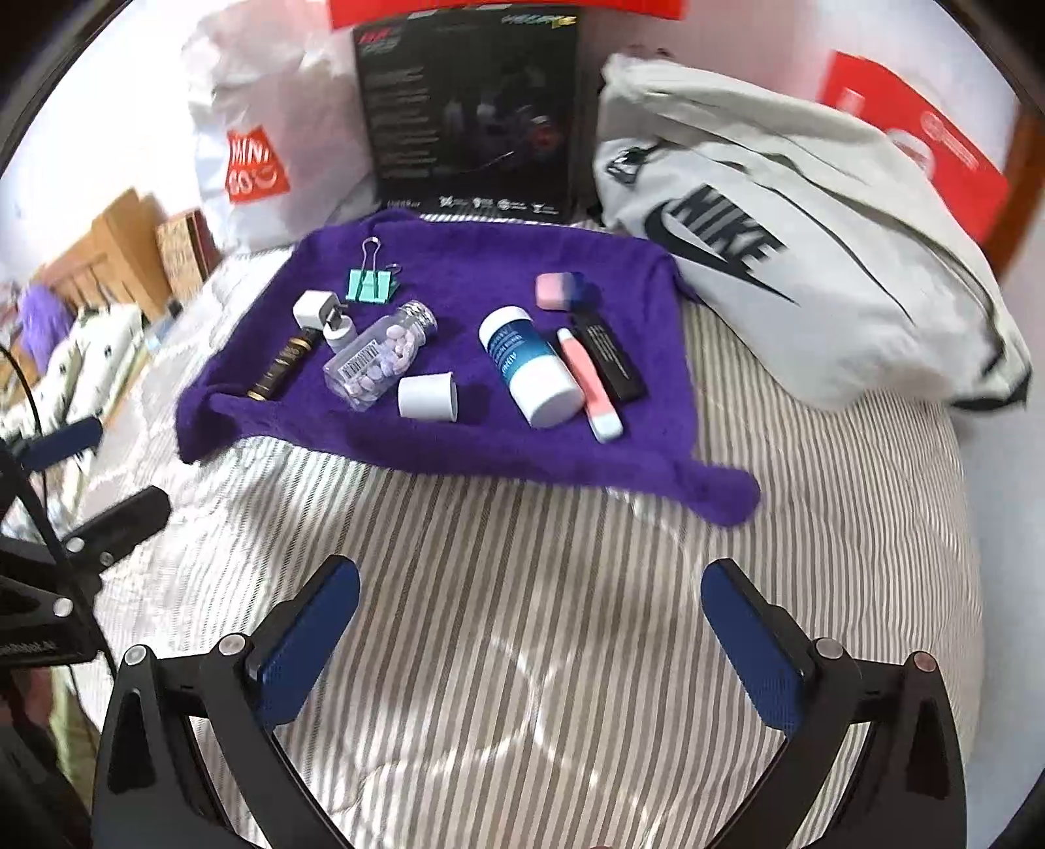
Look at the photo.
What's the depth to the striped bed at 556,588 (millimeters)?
200 mm
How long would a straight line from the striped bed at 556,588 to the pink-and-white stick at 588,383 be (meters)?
0.125 m
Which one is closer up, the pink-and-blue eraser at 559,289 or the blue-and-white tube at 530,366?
the blue-and-white tube
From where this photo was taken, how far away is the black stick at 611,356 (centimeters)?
25.7 cm
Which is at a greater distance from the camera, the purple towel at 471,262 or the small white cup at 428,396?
the purple towel
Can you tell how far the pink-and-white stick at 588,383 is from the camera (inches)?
9.7 in
